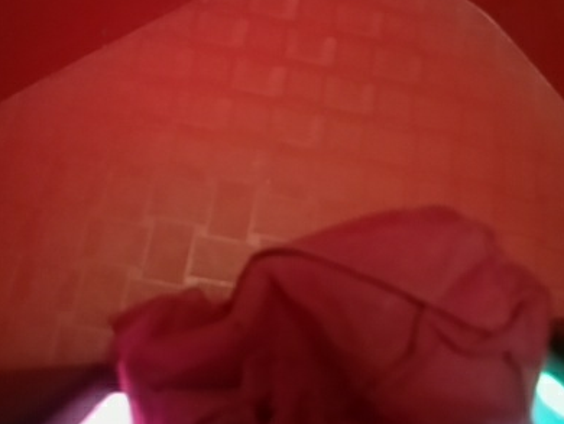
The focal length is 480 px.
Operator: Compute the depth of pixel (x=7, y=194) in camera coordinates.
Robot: 7.7 centimeters.
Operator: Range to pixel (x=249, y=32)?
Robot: About 8.7 centimeters.
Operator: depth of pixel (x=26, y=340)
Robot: Close to 7.2 centimeters.
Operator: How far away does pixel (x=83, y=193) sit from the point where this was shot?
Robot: Depth: 7.8 centimeters.
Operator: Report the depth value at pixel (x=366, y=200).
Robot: Roughly 8.1 centimeters from the viewpoint.
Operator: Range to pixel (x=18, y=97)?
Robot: That's 8.1 centimeters.
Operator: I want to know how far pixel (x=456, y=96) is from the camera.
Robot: Roughly 8.8 centimeters.
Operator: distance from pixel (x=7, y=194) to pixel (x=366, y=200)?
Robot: About 5.8 centimeters apart.
